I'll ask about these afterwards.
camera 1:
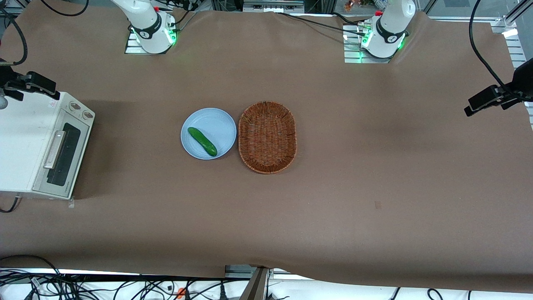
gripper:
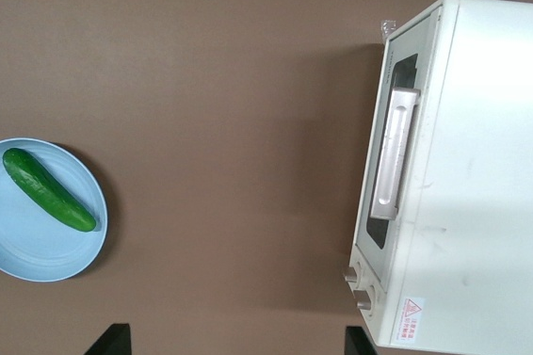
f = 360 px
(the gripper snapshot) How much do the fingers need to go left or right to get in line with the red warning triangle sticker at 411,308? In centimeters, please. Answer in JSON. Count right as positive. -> {"right_cm": 16.2}
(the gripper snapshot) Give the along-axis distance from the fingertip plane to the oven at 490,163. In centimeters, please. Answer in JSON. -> {"result_cm": 20.2}
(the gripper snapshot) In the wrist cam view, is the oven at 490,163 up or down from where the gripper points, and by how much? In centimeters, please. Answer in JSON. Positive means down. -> {"down_cm": -6.5}
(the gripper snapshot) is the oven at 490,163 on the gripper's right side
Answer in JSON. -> {"result": true}
